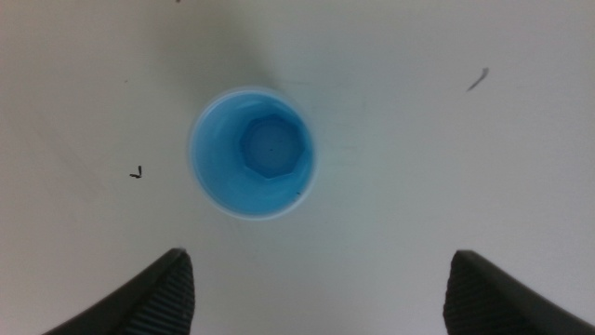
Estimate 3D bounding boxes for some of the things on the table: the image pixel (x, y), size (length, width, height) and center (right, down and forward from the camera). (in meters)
1. blue plastic cup: [252, 153], [0.071, 0.060, 0.075], [-0.023, -0.008, 0.258] m

